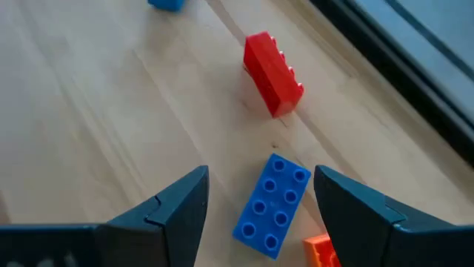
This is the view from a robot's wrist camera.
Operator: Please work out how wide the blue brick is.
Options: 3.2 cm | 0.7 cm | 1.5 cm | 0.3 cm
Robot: 3.2 cm
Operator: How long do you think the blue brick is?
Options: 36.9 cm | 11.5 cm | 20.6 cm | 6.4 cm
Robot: 6.4 cm
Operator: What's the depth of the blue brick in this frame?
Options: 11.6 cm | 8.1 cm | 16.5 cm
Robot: 16.5 cm
